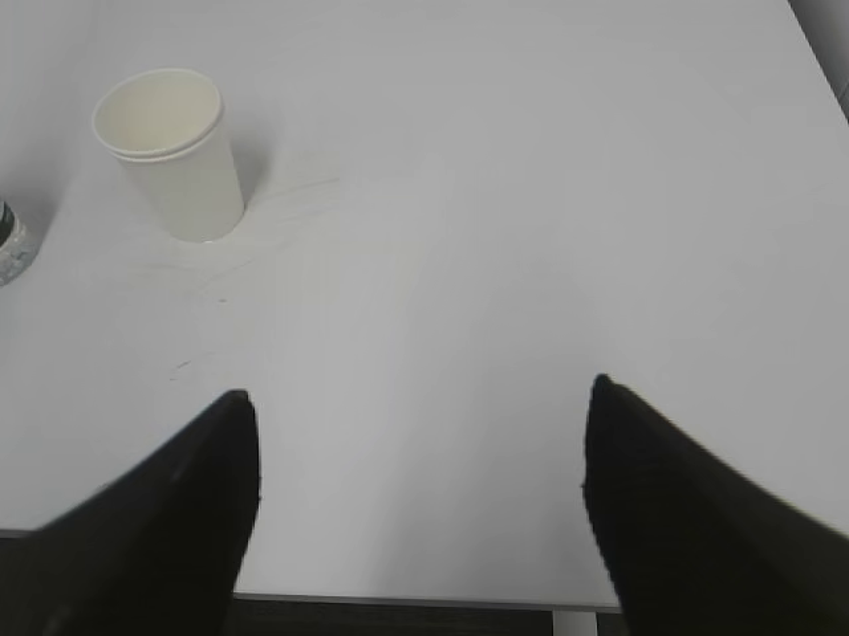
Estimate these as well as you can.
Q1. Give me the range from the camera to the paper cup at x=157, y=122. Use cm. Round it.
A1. 41

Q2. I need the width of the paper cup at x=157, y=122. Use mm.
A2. 62

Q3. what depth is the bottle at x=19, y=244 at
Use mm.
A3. 416

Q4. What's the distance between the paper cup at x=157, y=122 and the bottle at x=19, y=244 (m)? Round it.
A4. 0.12

